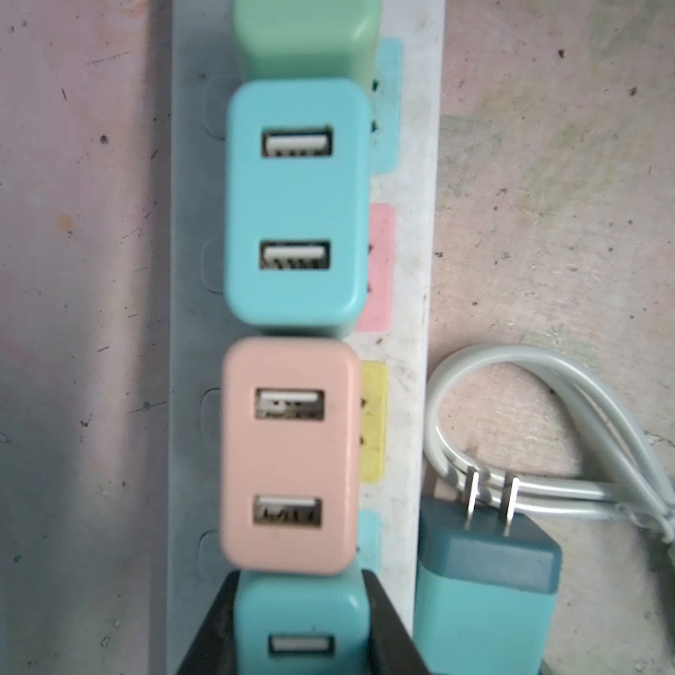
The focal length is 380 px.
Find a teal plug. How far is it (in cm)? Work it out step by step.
Pixel: (487, 556)
Edges: (417, 572), (558, 579)
Size in pixels = sqrt((558 - 417)**2 + (579 - 572)**2) = 141 px
Physical size ~ 4.2 cm
Distance = focal length * physical size / size in pixels = 380 * 4.2 / 141 = 11.3 cm
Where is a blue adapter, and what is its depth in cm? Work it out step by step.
Pixel: (296, 259)
Edges: (226, 204), (369, 207)
Size in pixels = sqrt((369 - 226)**2 + (207 - 204)**2) = 143 px
Physical size ~ 2.5 cm
Distance = focal length * physical size / size in pixels = 380 * 2.5 / 143 = 6.6 cm
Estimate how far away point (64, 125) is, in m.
0.146
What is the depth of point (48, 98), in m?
0.146
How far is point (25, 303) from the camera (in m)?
0.151
